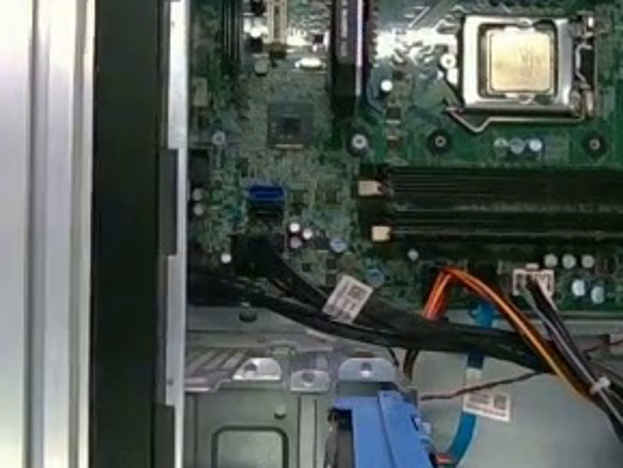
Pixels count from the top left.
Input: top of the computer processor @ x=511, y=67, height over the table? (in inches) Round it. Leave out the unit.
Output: 1
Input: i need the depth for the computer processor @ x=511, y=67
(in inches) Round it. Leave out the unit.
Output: 16
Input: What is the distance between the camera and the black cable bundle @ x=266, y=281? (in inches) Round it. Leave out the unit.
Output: 14
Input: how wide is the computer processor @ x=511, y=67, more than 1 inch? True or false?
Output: True.
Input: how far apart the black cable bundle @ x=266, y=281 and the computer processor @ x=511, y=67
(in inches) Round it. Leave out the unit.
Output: 6
